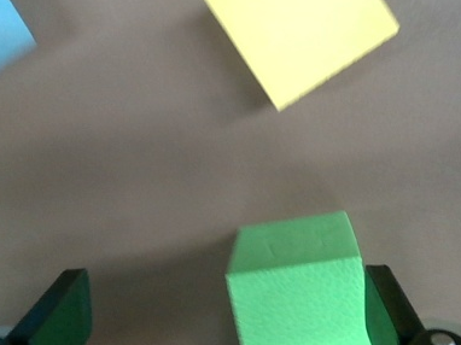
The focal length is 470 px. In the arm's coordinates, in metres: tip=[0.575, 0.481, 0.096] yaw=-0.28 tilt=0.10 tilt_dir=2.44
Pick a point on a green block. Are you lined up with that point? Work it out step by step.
Green block: at (295, 278)
Going straight down, the gripper lands at: (253, 199)
Offset right in the image ~ 0.023 m
Offset up in the image ~ -0.017 m
Image right, in the arm's axes = (cos(yaw), sin(yaw)) = (cos(-0.28), sin(-0.28)) = (0.961, -0.276)
Image up, in the arm's axes = (-sin(yaw), cos(yaw)) = (0.276, 0.961)
Move = offset right * image right + offset up * image up = 0.023 * (0.961, -0.276) + (-0.017) * (0.276, 0.961) = (0.017, -0.023) m
New position = tip + move = (0.575, 0.481) + (0.017, -0.023) = (0.592, 0.458) m
Distance to move = sqrt(0.017**2 + (-0.023)**2) = 0.029 m
Lined up (within 0.02 m)? 0.029 >= 0.02, so no
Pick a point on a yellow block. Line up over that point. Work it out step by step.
Yellow block: at (297, 4)
Going straight down, the gripper lands at: (253, 199)
Offset right in the image ~ 0.026 m
Offset up in the image ~ 0.099 m
Image right, in the arm's axes = (cos(yaw), sin(yaw)) = (cos(-0.28), sin(-0.28)) = (0.961, -0.276)
Image up, in the arm's axes = (-sin(yaw), cos(yaw)) = (0.276, 0.961)
Move = offset right * image right + offset up * image up = 0.026 * (0.961, -0.276) + 0.099 * (0.276, 0.961) = (0.052, 0.088) m
New position = tip + move = (0.575, 0.481) + (0.052, 0.088) = (0.627, 0.569) m
Distance to move = sqrt(0.052**2 + 0.088**2) = 0.102 m
Lined up before the move (within 0.02 m)? 0.102 >= 0.02, so no
